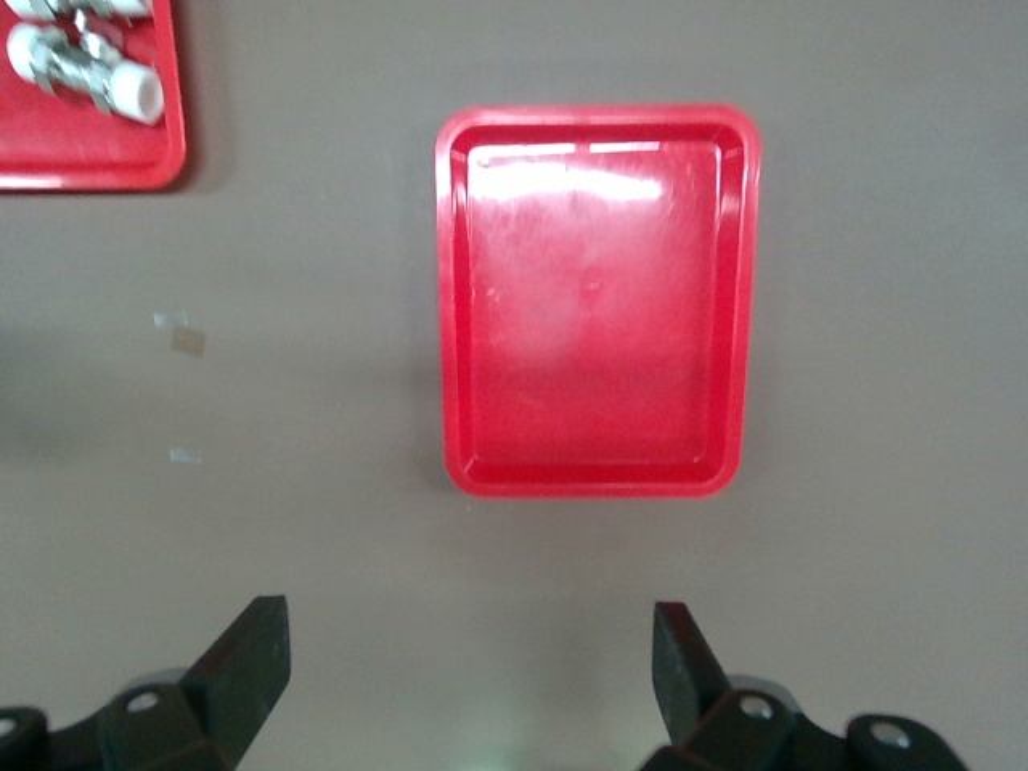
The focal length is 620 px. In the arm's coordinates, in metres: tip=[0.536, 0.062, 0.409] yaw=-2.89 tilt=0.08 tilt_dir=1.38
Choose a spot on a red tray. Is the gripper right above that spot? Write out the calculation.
Red tray: pixel (598, 225)
Going straight down, the gripper lands at: (516, 369)
Gap right in the image ≈ 0.073 m
Gap up in the image ≈ 0.127 m
Image right, in the arm's axes = (cos(yaw), sin(yaw)) = (cos(-2.89), sin(-2.89)) = (-0.969, -0.249)
Image up, in the arm's axes = (-sin(yaw), cos(yaw)) = (0.249, -0.969)
Move = gap right × image right + gap up × image up = 0.073 × (-0.969, -0.249) + 0.127 × (0.249, -0.969) = (-0.039, -0.141) m
Goal = tip + move = (0.536, 0.062) + (-0.039, -0.141) = (0.497, -0.079) m
Length of the move = √((-0.039)² + (-0.141)²) = 0.146 m
Lined up (within 0.02 m)? 0.146 ≥ 0.02, so no
